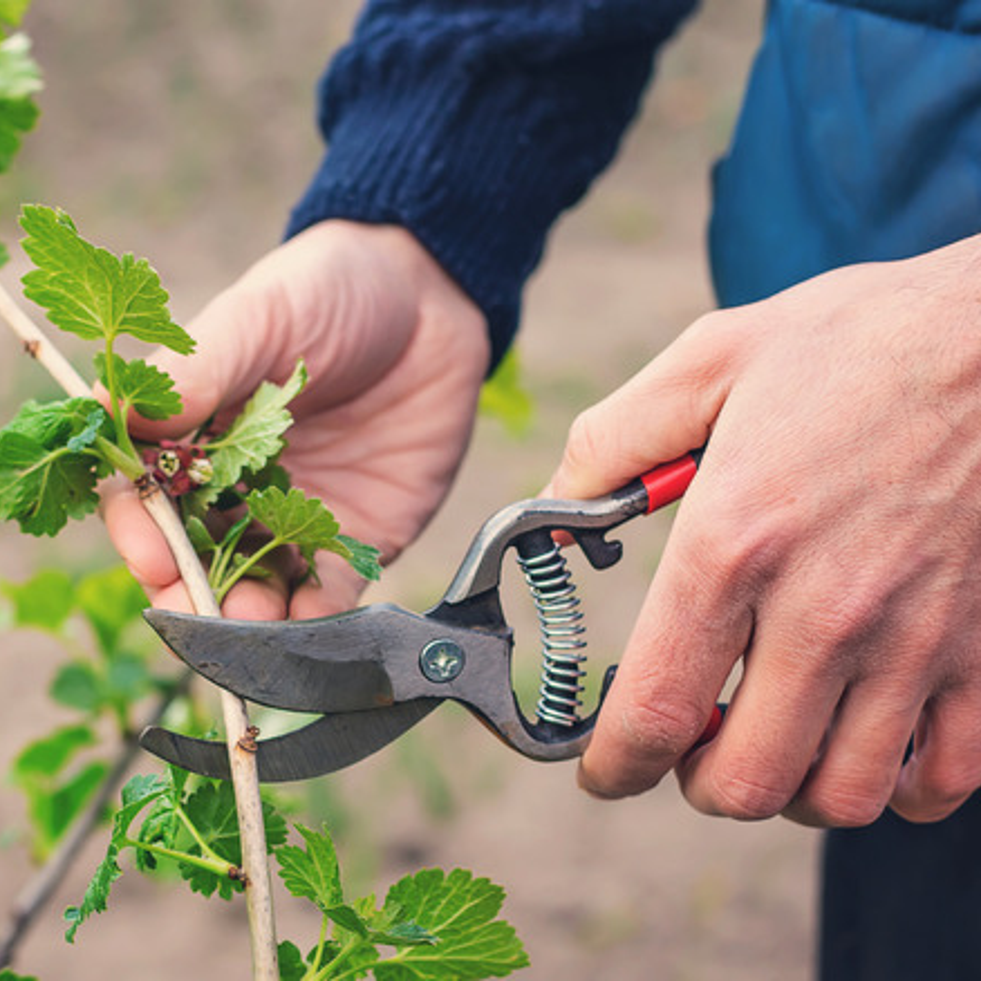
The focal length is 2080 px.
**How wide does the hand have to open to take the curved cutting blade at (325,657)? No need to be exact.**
approximately 0.02m

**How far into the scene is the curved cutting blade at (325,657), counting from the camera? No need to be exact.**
approximately 0.45m

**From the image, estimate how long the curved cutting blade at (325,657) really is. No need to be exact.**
approximately 0.08m

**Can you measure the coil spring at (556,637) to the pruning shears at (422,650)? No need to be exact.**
approximately 0.03m

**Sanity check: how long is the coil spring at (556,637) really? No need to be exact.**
approximately 0.04m

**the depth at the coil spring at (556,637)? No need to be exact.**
approximately 0.46m

